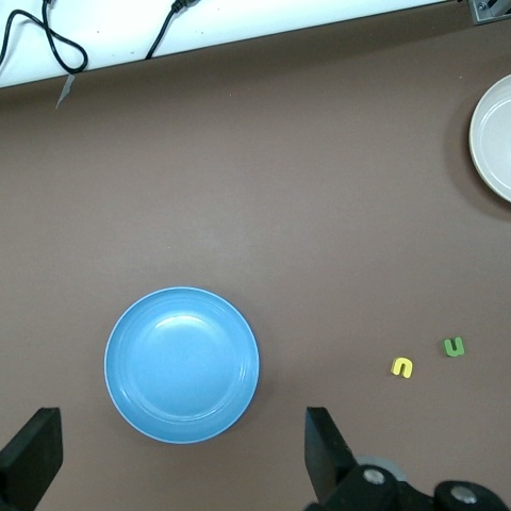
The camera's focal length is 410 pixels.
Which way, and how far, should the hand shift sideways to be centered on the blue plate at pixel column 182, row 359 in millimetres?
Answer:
28 mm left
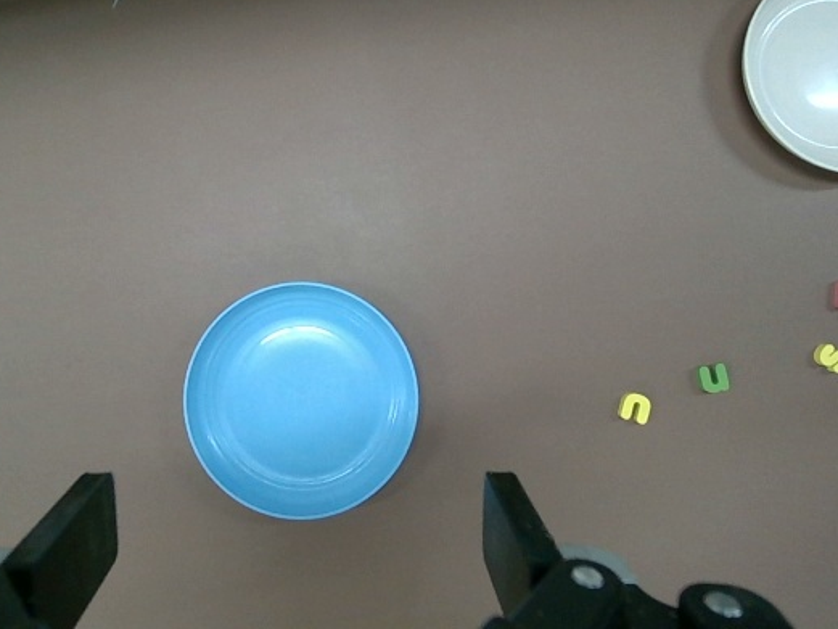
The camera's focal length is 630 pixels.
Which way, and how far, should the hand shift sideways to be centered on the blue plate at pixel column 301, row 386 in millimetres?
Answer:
25 mm left
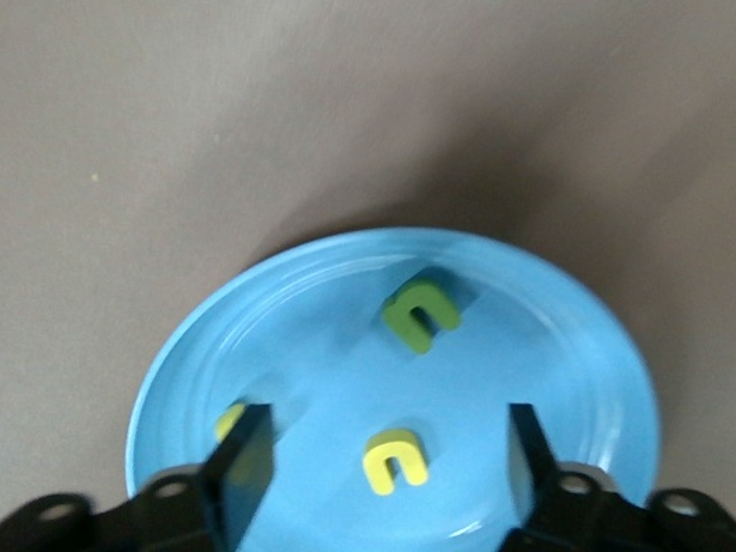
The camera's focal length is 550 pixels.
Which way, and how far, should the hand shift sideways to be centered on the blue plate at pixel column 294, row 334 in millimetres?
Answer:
39 mm left
